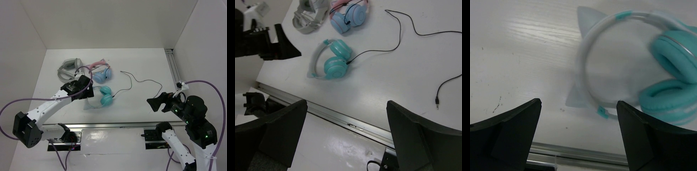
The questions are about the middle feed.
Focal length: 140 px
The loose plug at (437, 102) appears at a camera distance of 37cm.
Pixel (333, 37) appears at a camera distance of 63cm.
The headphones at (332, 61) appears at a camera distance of 48cm.
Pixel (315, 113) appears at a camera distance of 55cm.
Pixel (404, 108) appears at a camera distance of 11cm.
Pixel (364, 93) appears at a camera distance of 48cm.
